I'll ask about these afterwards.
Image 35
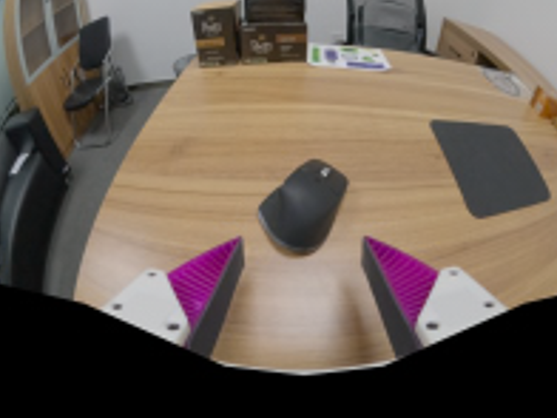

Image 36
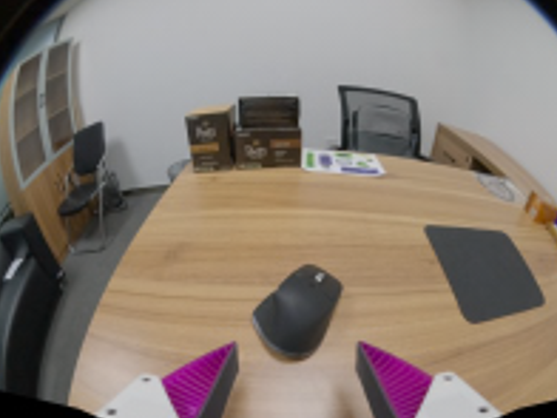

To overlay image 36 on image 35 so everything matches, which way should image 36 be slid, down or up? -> up
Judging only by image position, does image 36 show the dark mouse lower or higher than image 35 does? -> lower
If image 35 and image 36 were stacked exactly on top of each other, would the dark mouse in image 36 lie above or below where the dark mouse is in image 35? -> below
